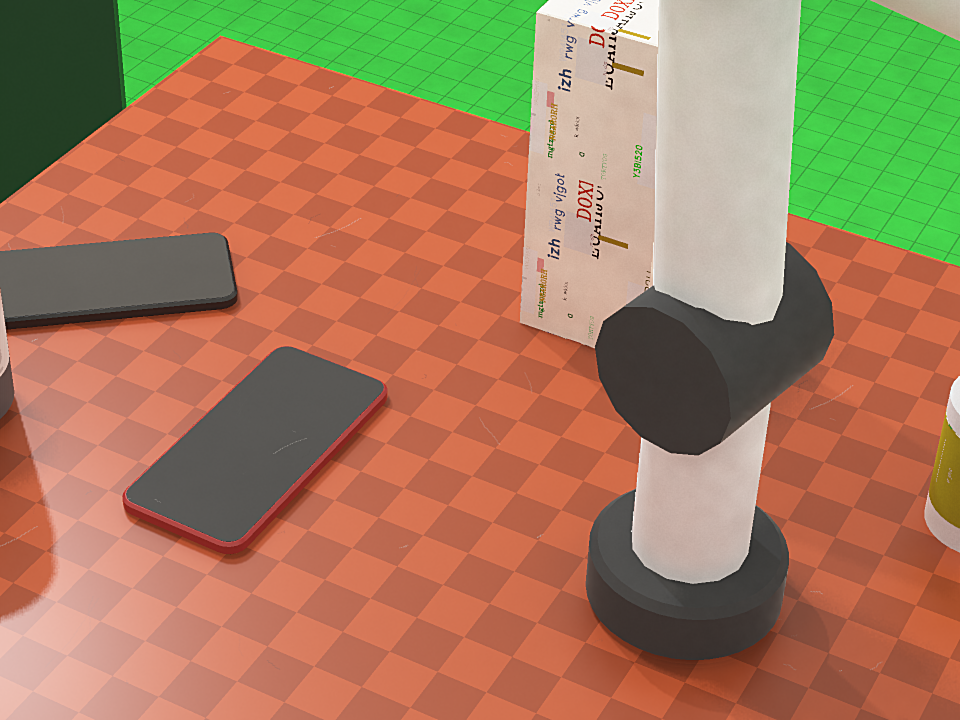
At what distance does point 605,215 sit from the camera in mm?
1143

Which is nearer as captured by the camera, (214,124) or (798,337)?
(798,337)

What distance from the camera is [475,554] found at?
106.6cm

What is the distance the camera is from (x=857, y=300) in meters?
1.245

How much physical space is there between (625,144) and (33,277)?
14.14 inches

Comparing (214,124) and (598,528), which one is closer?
(598,528)

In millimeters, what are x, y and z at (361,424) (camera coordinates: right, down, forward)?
(-64, 35, 1137)

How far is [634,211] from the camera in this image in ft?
3.715

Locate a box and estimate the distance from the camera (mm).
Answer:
(590, 164), 1129 mm

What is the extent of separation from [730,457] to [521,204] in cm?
39.2

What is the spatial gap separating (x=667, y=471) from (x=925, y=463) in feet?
0.730

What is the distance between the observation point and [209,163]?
4.390ft

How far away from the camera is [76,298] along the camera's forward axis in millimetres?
1209

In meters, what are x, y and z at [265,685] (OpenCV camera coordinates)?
(-0.101, 0.153, 0.992)

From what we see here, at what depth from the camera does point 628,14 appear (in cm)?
109.1

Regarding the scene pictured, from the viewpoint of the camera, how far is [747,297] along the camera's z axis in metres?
0.904

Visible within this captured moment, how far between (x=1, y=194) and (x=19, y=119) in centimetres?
10.6

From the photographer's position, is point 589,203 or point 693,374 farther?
point 589,203
